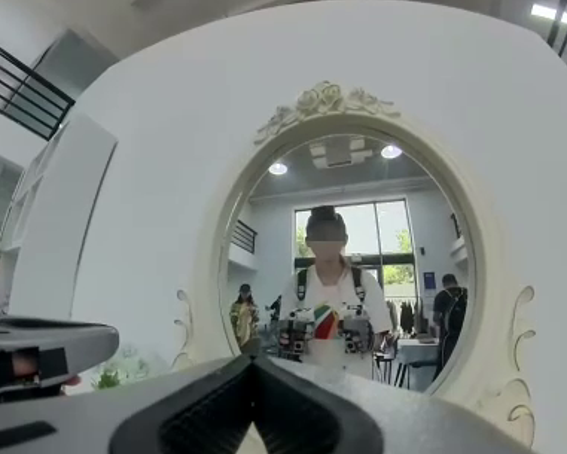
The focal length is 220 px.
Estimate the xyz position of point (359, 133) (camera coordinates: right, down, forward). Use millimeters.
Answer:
(164, -200, 462)

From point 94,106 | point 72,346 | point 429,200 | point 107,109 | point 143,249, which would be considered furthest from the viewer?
point 94,106

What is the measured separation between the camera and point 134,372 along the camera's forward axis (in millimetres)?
327

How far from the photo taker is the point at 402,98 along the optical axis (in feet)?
1.41

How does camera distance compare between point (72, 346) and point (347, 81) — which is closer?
point (72, 346)

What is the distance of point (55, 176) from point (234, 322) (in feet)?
3.08

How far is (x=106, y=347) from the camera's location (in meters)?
0.11

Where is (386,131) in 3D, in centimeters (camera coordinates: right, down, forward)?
(20.7, -19.1, 42.5)

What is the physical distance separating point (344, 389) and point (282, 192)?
1.400 ft

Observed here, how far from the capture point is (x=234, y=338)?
377mm

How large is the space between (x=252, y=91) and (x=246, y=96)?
0.88 inches

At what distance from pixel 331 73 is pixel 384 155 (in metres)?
0.29

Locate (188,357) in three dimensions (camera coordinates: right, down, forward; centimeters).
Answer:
(-18.2, 25.6, 36.7)

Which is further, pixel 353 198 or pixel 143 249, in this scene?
pixel 143 249

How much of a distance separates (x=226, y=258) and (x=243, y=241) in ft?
0.16

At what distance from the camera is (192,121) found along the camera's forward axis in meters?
0.68

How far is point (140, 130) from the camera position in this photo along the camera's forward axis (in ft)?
2.77

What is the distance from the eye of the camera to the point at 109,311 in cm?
52.3

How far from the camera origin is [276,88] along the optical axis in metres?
0.59

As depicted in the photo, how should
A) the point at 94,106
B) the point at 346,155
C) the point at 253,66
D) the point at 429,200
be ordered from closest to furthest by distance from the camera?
the point at 429,200, the point at 346,155, the point at 253,66, the point at 94,106

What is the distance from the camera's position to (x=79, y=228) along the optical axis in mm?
718

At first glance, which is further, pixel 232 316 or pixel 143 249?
pixel 143 249

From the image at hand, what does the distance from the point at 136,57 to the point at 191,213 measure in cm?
226.4
